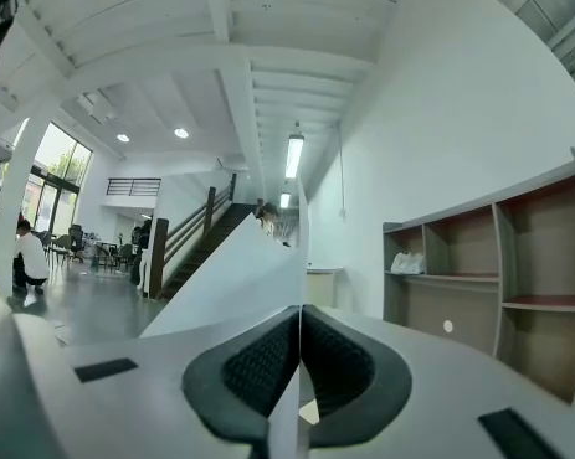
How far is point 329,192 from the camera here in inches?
103.03

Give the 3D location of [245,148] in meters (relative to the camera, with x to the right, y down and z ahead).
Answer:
(-0.684, -1.281, 2.761)

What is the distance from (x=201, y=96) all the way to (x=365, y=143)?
296.8 centimetres

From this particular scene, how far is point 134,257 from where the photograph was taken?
3.12 metres

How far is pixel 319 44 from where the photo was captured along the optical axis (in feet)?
3.69

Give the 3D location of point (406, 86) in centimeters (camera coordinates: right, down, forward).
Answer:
(74.2, -89.6, 83.8)

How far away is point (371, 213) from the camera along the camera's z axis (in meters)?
1.38

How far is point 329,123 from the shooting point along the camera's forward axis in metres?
2.30

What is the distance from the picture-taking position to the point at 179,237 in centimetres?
331.2

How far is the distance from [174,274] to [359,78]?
13.514 ft

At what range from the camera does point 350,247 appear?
178.3cm

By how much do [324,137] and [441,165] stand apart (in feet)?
7.31

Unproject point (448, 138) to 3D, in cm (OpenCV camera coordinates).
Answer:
(72.5, -40.3, 60.5)

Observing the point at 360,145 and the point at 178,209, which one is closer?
the point at 360,145

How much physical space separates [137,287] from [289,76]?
3.84 metres

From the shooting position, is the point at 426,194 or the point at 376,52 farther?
the point at 376,52

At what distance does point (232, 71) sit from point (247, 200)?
158.21 inches

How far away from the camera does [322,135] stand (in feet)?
8.47

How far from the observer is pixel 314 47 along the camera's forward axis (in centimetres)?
112.7

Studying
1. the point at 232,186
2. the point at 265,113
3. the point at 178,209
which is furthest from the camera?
the point at 232,186

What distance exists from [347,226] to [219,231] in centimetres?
352.7

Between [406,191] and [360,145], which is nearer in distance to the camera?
[406,191]

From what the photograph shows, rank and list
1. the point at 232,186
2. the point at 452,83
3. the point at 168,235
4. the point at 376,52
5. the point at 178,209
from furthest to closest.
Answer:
the point at 232,186 > the point at 178,209 > the point at 168,235 > the point at 376,52 > the point at 452,83
